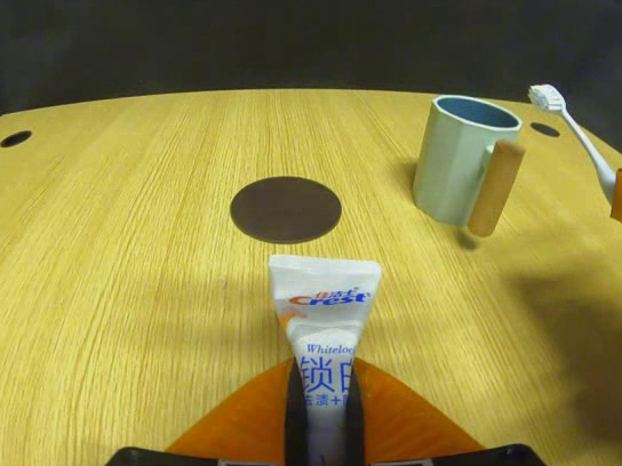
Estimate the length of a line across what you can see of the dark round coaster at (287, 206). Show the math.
Actual size ~ 9.1 cm
Opposite edges: (230, 210), (340, 210)
Size in pixels = 340 - 230 = 110 px
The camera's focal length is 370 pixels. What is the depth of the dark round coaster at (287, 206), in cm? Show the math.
Distance = focal length * actual size / size in pixels = 370 * 9.1 / 110 = 30.6 cm
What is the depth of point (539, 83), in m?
0.559
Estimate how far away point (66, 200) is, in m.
0.287
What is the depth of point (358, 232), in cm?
28.6
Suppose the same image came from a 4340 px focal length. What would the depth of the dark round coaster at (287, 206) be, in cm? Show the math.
Distance = focal length * actual size / size in pixels = 4340 * 9.1 / 110 = 359.0 cm
